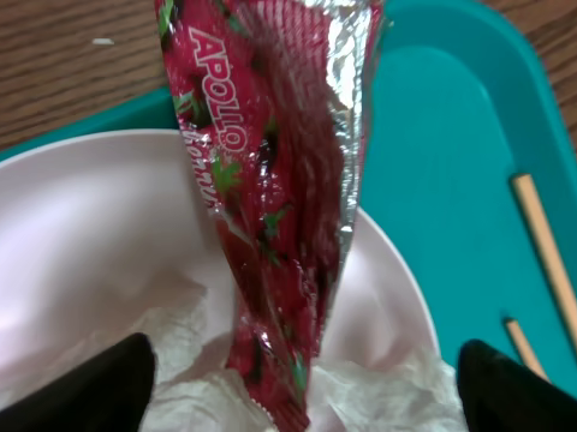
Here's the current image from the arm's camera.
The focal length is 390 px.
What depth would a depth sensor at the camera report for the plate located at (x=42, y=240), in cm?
12.7 cm
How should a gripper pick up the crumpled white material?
It should pinch a raised fold gently and lift slowly, as the material appears thin and may tear.
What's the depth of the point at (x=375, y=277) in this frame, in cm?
14.1 cm
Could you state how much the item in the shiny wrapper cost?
The price cannot be determined.
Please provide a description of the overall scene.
A shiny dark red wrapper printed with the word "APOLLO" lies over a pale round plate, with crumpled white tissue-like material nearby. The plate rests on a teal tray, which also holds thin, light-brown sticks and sits on a brown wood-grain surface. Two dark, blurry gripper tips are visible near the bottom corners.
